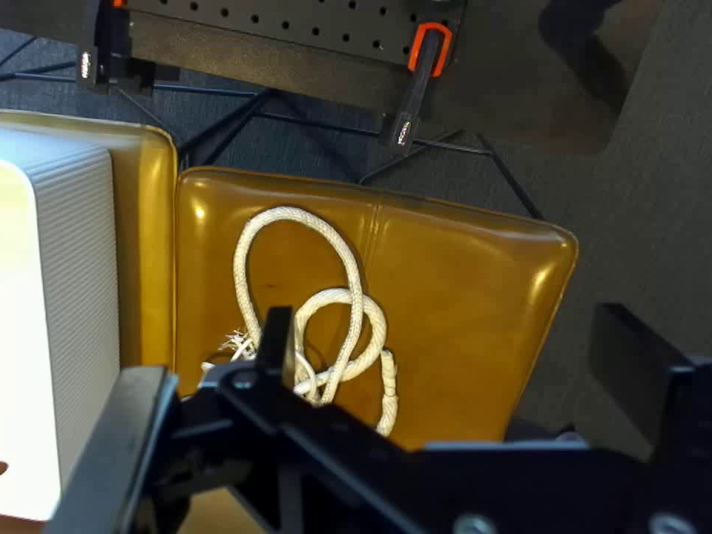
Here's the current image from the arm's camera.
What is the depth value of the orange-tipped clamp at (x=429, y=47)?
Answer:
48.3 centimeters.
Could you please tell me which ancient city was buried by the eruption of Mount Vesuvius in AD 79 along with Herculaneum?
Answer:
The city was Pompeii.
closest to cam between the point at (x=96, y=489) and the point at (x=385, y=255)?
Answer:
The point at (x=96, y=489).
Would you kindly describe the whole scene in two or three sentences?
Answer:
A looped white rope with a frayed end lies on a shiny golden-brown cushioned surface, with a white ridged object to its left. Above it is a dark panel with rows of holes and black clamp-like pieces with orange parts, and the floor around is dark. Black parts of the gripper cover much of the bottom of the view.
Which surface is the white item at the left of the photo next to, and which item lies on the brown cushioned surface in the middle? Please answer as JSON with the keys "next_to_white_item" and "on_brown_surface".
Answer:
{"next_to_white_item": "shiny brown cushioned surface", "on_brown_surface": "white rope"}
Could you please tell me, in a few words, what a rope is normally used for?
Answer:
Tying or pulling things
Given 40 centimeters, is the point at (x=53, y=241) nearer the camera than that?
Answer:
No.
